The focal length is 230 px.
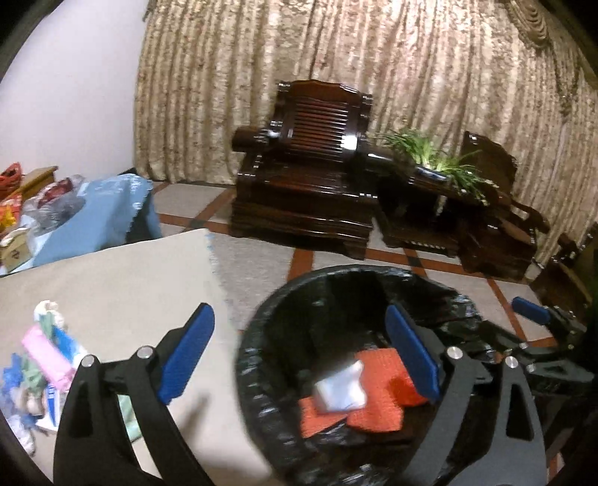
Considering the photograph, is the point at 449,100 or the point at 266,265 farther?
the point at 449,100

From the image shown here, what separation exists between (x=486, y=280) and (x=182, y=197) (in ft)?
8.184

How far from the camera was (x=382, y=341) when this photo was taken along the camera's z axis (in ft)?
1.211

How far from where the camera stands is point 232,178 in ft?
6.561

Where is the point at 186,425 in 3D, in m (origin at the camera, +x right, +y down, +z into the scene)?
(-0.113, 0.177, 0.152)

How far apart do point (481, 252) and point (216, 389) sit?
170.0cm

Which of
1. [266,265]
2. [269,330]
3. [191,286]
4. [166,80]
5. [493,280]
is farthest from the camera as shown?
[166,80]

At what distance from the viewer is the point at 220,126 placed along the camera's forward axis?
174.5 cm

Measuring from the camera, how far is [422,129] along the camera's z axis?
1.525 m

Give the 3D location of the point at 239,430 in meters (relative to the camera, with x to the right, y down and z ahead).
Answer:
(-0.060, 0.178, 0.162)

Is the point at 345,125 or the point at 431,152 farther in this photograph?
the point at 345,125

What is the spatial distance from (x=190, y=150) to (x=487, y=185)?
2.477m

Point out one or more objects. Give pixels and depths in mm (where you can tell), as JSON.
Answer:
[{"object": "beige table", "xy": [112, 284], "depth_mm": 274}, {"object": "cup", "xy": [340, 389]}]

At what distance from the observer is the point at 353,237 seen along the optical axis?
122.1 centimetres

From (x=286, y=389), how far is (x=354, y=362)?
6.54 inches

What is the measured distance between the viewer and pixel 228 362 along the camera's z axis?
227 millimetres

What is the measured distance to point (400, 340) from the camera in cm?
9.4

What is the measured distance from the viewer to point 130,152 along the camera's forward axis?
5.798ft
